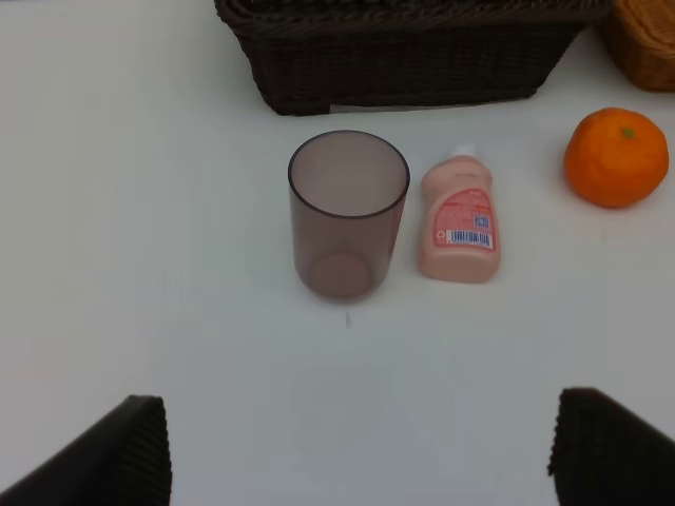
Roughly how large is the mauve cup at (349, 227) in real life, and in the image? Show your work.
True size ≈ 10.8 cm
Opposite edges: (349, 131), (349, 299)
Size in pixels = 299 - 131 = 168 px
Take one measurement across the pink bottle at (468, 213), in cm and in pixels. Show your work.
True size ≈ 4.6 cm
Opposite edges: (427, 213), (495, 213)
Size in pixels = 495 - 427 = 68 px
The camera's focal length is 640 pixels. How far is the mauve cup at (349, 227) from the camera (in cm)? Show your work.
Depth = focal length * true size / size in pixels = 640 * 10.8 / 168 = 41.1 cm
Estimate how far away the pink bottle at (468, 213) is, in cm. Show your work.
Depth = focal length * true size / size in pixels = 640 * 4.6 / 68 = 43.3 cm
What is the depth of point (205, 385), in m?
0.381
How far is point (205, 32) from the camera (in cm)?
58.4
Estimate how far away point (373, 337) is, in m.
0.407
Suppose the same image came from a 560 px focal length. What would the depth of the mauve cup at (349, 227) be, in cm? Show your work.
Depth = focal length * true size / size in pixels = 560 * 10.8 / 168 = 36.0 cm
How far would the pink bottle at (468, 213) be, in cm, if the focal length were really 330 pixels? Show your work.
Depth = focal length * true size / size in pixels = 330 * 4.6 / 68 = 22.3 cm
